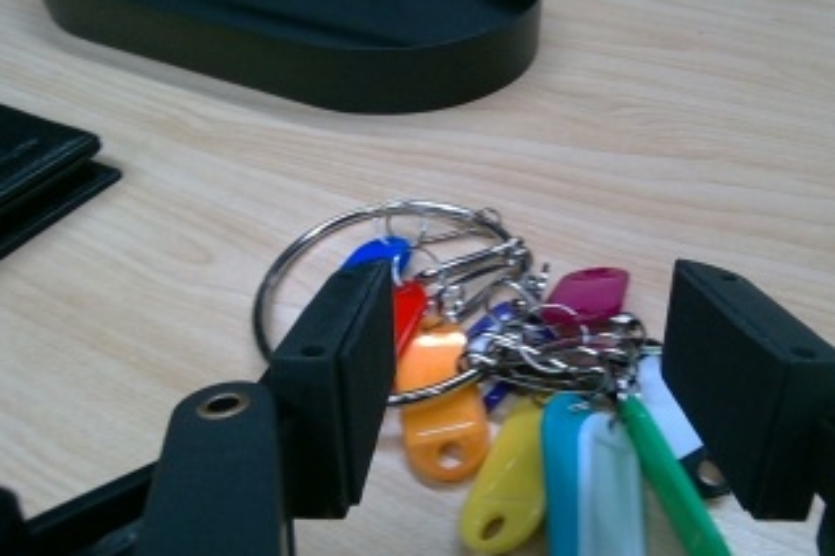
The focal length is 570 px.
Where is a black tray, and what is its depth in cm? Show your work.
Position in the image: (450, 17)
Endpoints: (93, 40), (536, 40)
Apparent span = 536 − 93 = 443 px
True span ≈ 22.6 cm
Depth = focal length × true span ÷ apparent span = 570 × 22.6 ÷ 443 = 29.1 cm
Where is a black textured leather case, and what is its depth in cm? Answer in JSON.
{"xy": [17, 171], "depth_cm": 19.3}
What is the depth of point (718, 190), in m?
0.221
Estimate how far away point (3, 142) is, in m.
0.202
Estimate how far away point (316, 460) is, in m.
0.075
